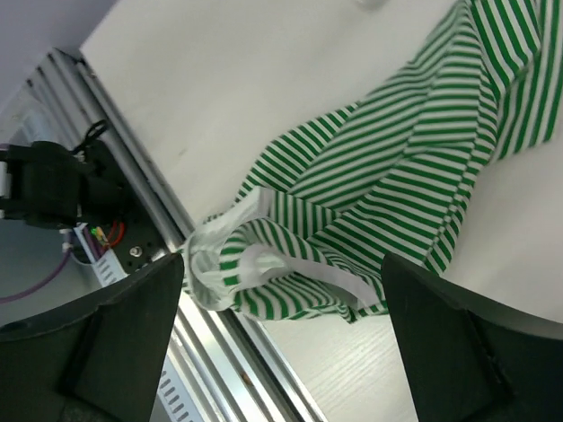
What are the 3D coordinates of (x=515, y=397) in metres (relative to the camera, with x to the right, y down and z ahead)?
(0.044, 0.035, 0.064)

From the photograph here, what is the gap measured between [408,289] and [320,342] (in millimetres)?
265

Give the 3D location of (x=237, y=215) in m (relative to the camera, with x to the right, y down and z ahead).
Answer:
(-0.045, 0.004, 0.362)

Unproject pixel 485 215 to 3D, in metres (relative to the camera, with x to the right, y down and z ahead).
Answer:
(0.187, 0.004, 0.318)

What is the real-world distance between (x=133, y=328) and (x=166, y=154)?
39.4cm

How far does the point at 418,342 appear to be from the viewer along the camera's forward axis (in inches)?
4.31

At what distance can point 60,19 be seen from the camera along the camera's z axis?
55.8 centimetres

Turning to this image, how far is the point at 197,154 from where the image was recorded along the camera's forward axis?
0.446 meters

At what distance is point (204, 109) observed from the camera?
45.2 centimetres

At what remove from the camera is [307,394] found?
0.358 m

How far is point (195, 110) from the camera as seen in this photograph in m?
0.457

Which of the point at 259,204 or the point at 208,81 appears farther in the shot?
the point at 208,81

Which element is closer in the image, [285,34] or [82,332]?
[82,332]

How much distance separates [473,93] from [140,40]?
1.481ft

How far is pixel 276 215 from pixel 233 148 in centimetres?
12.6

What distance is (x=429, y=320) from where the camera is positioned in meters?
0.101

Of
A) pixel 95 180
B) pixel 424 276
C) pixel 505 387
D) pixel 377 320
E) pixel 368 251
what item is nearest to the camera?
pixel 505 387

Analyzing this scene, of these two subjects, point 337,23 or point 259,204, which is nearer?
point 259,204

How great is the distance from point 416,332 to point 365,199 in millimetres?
213

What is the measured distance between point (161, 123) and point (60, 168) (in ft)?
0.483

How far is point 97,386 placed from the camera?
3.24 inches

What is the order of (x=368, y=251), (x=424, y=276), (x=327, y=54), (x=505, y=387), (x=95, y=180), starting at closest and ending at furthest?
(x=505, y=387) → (x=424, y=276) → (x=368, y=251) → (x=327, y=54) → (x=95, y=180)

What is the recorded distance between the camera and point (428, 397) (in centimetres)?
10.2
